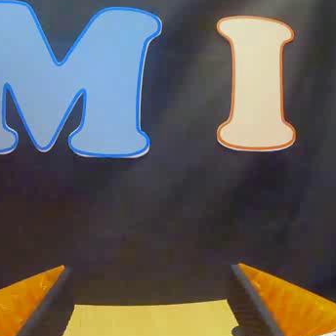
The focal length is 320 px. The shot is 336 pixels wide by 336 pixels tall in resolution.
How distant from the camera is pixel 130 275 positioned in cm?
62.9

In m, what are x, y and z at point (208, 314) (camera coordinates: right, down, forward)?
(0.088, 0.354, 0.593)

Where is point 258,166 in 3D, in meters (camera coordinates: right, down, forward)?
(0.185, -0.001, 0.621)

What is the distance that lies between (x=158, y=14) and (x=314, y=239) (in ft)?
2.101

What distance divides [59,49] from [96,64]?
0.257 feet

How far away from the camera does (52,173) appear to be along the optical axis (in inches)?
21.81

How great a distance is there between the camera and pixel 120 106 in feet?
1.814

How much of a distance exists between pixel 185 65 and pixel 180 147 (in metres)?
0.177

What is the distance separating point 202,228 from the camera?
633mm

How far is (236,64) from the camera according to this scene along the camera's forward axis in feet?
1.876

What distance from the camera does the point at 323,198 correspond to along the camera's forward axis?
2.073 ft

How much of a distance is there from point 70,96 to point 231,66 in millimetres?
318

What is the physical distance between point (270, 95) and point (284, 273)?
1.505 ft

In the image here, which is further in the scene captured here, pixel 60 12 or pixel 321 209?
pixel 321 209

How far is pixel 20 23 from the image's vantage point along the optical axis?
1.569 feet

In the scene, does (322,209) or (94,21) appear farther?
(322,209)

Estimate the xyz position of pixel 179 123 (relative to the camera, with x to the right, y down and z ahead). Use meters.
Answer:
(0.021, -0.094, 0.580)

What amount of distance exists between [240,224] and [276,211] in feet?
0.284

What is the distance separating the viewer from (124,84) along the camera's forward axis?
546 mm

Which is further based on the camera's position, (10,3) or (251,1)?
(251,1)

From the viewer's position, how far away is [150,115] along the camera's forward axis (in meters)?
0.568
